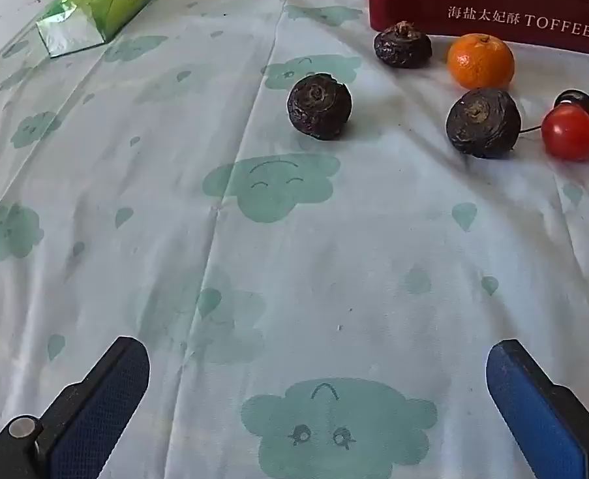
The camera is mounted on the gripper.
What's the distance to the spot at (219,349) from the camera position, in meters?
0.16m.

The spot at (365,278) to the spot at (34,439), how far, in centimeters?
13cm.

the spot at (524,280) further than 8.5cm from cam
Yes.

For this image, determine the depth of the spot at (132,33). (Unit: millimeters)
353mm.

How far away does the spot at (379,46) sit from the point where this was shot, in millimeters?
239mm.

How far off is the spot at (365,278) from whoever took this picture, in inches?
6in.

